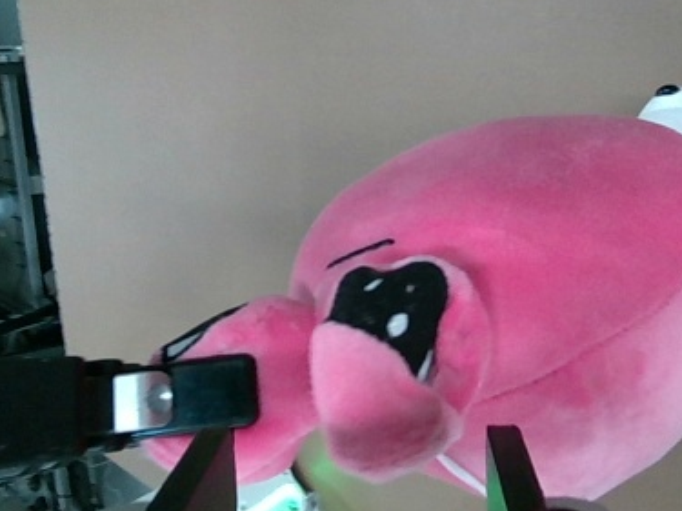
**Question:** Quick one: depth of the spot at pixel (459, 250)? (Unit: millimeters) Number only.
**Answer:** 173

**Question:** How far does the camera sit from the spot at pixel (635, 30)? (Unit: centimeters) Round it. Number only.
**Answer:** 56

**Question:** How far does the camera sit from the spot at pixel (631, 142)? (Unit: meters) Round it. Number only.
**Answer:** 0.19

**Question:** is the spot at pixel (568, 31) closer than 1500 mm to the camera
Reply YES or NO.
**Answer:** YES

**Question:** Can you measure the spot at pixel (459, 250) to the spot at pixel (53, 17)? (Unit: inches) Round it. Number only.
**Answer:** 52

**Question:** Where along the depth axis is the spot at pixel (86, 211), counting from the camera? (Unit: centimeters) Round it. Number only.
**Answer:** 136

